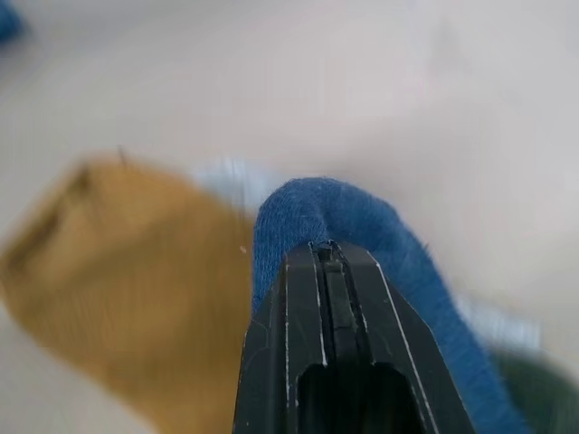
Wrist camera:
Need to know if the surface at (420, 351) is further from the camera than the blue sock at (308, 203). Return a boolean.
False
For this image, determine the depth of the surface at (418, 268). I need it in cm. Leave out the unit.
11.7
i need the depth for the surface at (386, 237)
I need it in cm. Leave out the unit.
11.6
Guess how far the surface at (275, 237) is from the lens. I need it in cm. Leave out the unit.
10.2
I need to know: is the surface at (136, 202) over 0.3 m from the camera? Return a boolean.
False
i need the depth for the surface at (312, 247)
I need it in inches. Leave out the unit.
3.7
